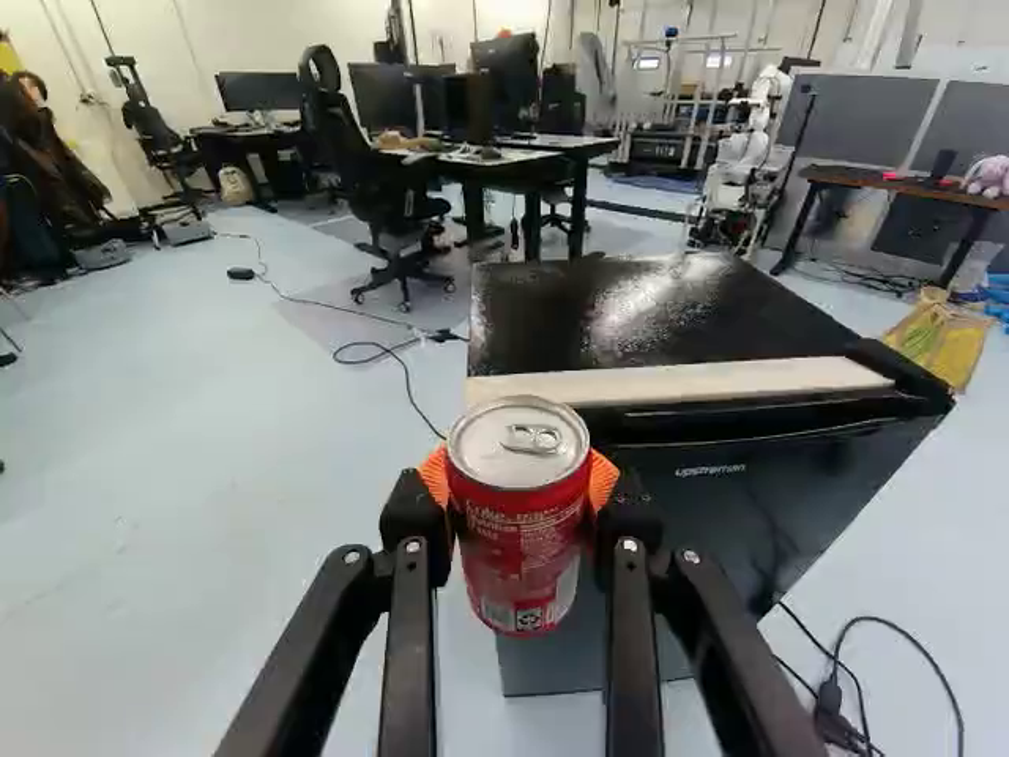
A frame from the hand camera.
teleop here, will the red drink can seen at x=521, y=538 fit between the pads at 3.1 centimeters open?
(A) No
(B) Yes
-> (A) No
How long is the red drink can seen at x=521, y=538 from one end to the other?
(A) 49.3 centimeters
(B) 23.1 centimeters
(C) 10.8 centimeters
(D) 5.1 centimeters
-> (C) 10.8 centimeters
